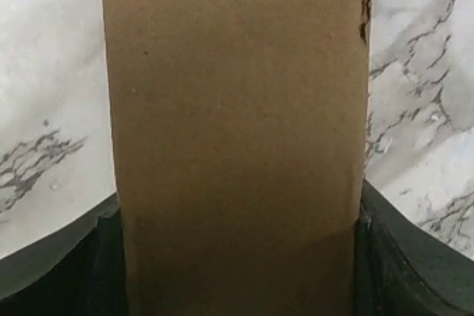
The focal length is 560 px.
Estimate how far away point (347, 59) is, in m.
0.10
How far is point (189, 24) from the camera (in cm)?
9.9
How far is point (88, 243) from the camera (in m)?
0.10
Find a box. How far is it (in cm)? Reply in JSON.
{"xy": [233, 58], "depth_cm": 10.0}
